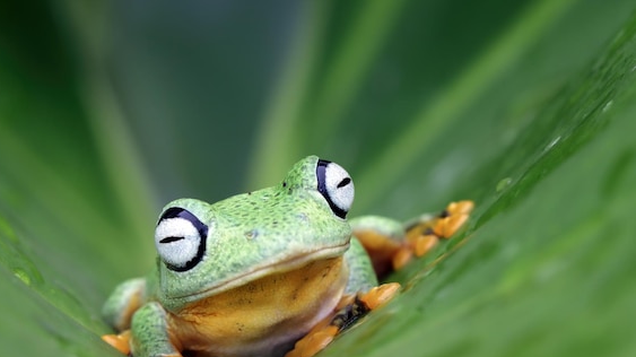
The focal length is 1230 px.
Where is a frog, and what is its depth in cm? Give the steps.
Position in the image: (261, 281)
Opposite edges: (119, 349), (468, 200)
Apparent size = √((468 − 119)² + (349 − 200)²) = 379 px
Physical size ≈ 4.8 cm
Distance from the camera = focal length × physical size / apparent size = 1230 × 4.8 / 379 = 15.6 cm
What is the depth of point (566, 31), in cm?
17.9
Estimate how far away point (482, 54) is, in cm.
19.5
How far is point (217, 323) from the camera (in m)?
0.158
